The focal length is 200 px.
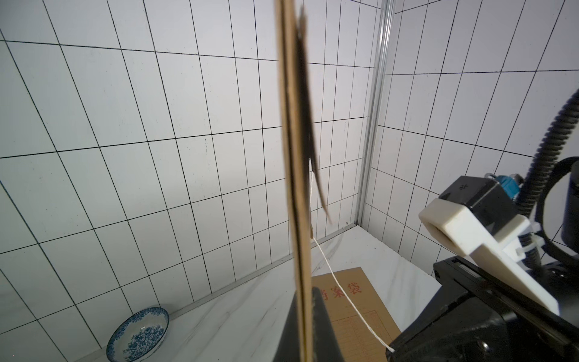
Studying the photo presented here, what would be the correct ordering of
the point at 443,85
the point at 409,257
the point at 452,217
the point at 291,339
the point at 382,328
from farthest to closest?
the point at 409,257
the point at 443,85
the point at 382,328
the point at 452,217
the point at 291,339

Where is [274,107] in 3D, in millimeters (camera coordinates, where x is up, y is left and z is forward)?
(193, 68, 562)

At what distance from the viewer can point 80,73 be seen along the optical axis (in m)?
0.347

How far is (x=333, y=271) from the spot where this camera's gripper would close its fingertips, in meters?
0.660

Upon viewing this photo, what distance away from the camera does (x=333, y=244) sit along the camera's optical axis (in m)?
0.819

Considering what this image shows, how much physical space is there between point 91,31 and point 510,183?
0.584 m

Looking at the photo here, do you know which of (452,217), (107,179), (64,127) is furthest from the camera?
(107,179)

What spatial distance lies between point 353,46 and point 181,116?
541mm

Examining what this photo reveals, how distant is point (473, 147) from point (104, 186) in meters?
0.893

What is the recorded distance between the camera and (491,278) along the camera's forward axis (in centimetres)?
16.0

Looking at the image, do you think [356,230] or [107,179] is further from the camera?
[356,230]

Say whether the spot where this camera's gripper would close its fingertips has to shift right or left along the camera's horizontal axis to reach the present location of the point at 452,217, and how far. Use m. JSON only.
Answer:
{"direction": "right", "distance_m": 0.102}

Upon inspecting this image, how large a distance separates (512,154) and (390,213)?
409 mm

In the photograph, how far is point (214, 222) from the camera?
0.574 m

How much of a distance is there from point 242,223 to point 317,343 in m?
0.597

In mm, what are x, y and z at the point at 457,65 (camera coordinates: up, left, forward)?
(295, -421, 544)

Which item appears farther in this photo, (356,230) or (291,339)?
(356,230)

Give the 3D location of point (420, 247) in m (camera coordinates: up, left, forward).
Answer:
(-0.226, -0.446, 0.751)

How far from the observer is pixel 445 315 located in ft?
0.511

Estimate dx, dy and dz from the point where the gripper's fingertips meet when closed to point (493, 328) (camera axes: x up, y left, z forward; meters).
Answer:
(-0.043, -0.131, 0.041)

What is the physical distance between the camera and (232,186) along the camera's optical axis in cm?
56.9

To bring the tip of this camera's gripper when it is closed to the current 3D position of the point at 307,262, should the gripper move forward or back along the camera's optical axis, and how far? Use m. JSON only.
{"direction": "back", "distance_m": 0.042}

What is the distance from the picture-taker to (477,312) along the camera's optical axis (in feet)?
0.473

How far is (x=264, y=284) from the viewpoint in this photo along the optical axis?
647 mm

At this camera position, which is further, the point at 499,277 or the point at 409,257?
the point at 409,257

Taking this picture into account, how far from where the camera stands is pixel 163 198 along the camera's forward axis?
0.483m

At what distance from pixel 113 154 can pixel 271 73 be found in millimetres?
389
